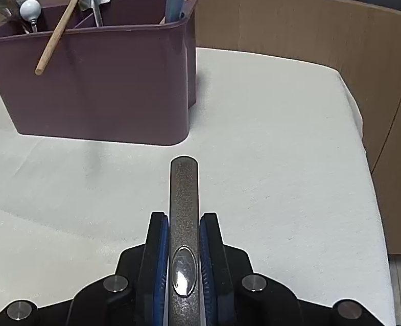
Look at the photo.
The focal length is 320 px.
[request] Find the distance between the white cloth at 262,142 and the camera. I need it in centimetres.
[reply] 26.0 centimeters
[request] Find the distance between the maroon utensil holder at 103,96 and the camera. I need it in centimetres.
[reply] 23.1 centimeters
[request] Find the distance between the grey metal spoon at 185,189 and the camera. I need it in centimetres.
[reply] 13.5 centimeters
[request] Find the distance between the spot at 257,14 and the camera. I need it in centimetres.
[reply] 34.1 centimeters
